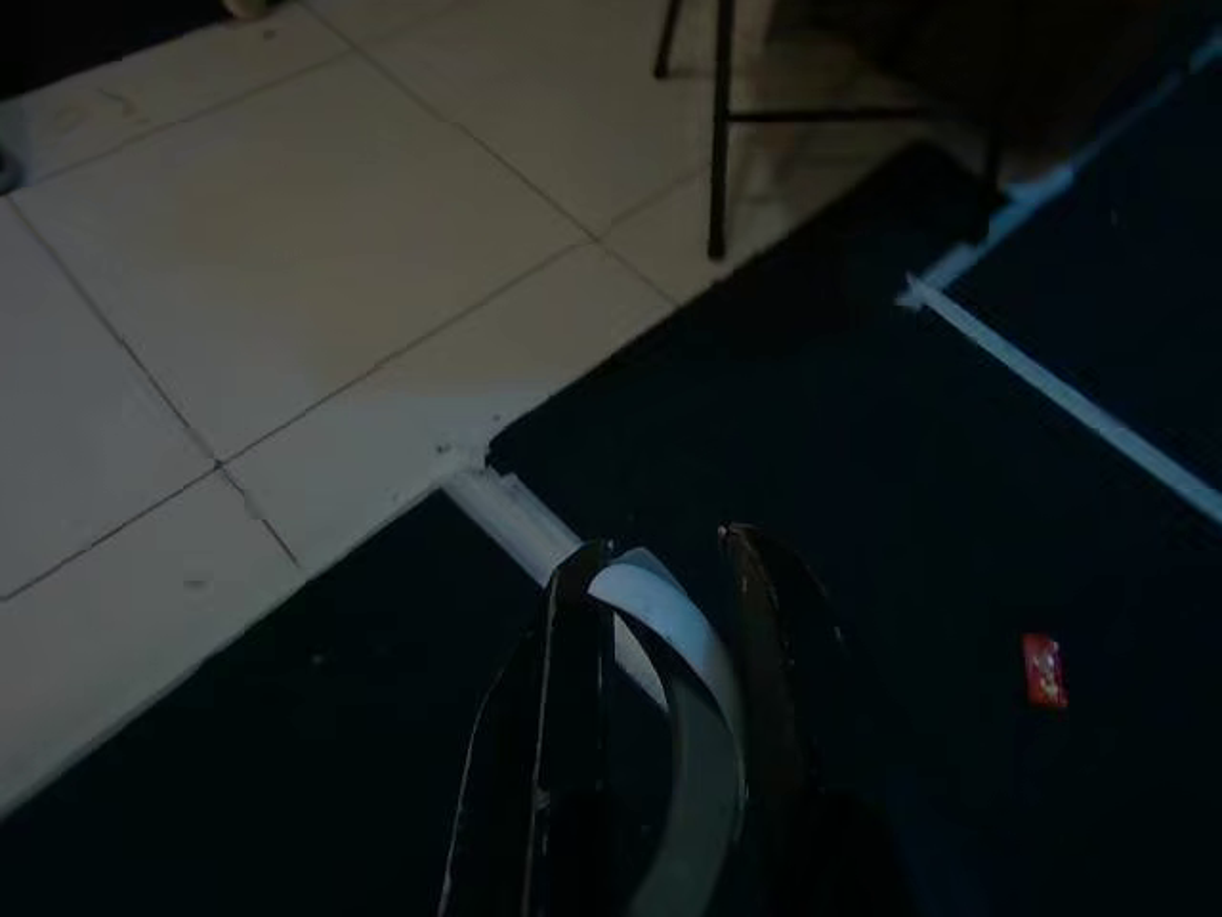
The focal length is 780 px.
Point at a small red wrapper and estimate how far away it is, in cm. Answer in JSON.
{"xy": [1045, 669], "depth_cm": 74.8}
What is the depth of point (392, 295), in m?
0.954
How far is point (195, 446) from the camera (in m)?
0.839
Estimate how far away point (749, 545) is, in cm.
8.3
